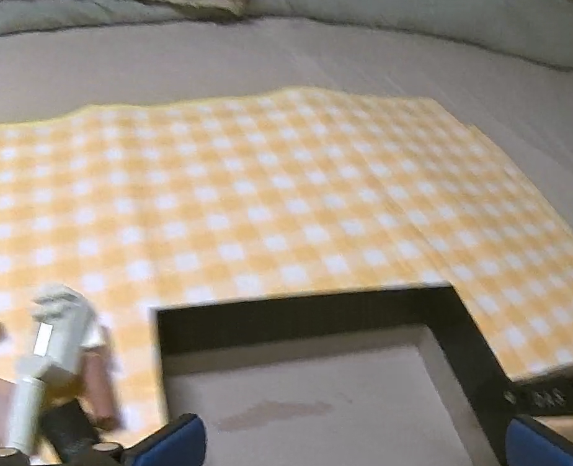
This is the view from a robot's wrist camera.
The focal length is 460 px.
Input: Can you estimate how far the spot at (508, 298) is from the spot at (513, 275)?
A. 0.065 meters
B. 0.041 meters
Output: B
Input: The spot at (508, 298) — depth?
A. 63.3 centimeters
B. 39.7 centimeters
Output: B
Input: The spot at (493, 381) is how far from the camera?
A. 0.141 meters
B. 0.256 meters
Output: B
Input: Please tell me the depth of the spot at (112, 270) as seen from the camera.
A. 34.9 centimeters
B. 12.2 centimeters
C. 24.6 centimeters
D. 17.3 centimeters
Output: A
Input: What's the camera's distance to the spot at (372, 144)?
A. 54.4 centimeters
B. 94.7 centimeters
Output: A
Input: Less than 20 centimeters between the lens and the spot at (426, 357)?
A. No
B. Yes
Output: A
